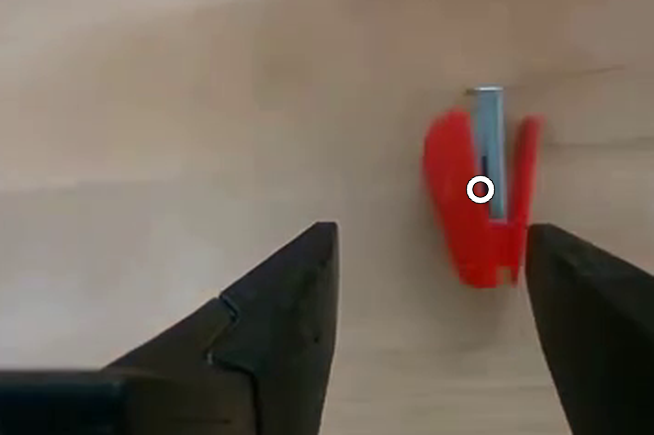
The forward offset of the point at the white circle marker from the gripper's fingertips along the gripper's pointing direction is 32 millimeters.
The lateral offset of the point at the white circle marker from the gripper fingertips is 14 millimeters right.
